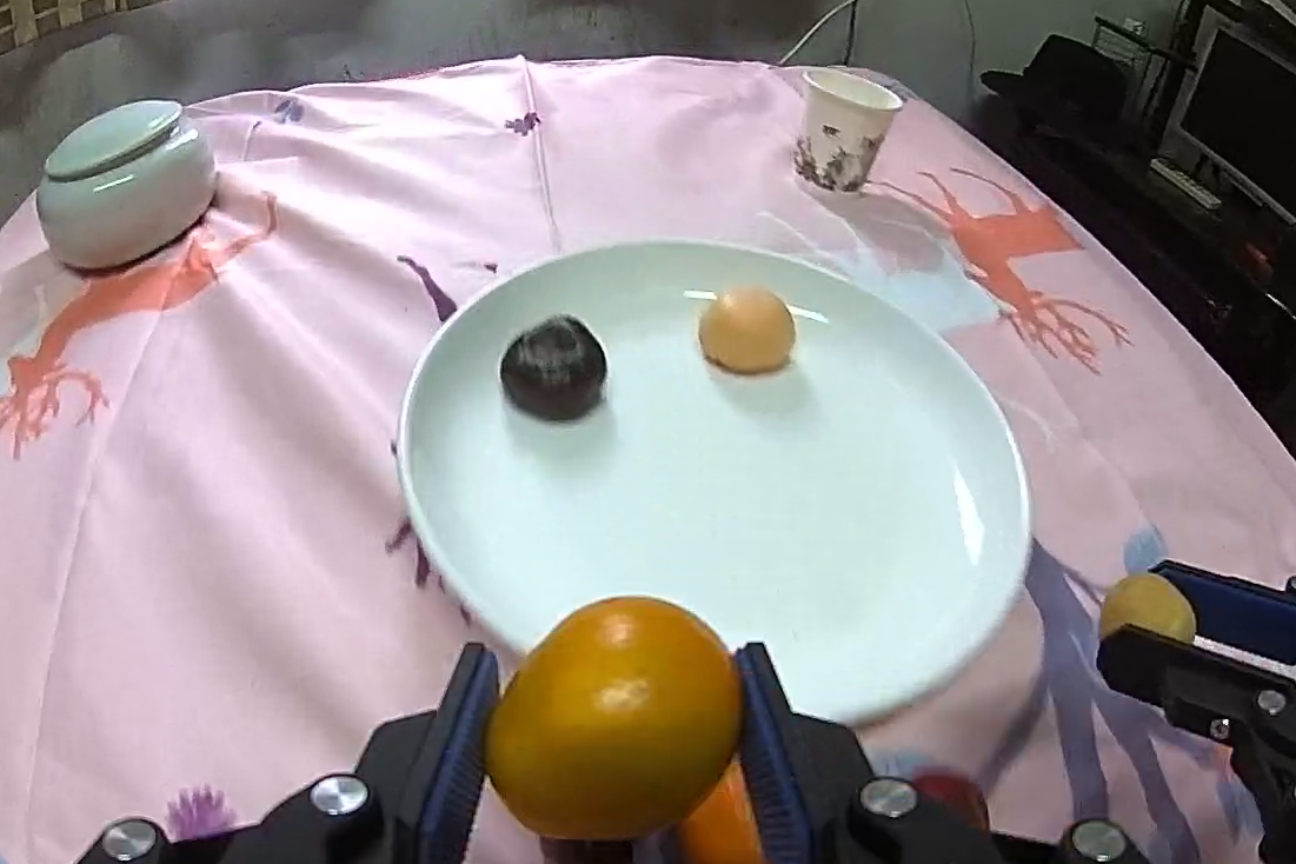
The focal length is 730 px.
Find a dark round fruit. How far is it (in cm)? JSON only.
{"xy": [555, 363], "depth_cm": 30.0}
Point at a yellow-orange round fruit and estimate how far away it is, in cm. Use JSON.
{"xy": [613, 729], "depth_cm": 9.6}
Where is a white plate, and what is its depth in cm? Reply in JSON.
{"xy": [836, 511], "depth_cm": 28.8}
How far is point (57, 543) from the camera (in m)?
0.251
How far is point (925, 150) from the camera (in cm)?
54.5
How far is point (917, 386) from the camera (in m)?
0.327
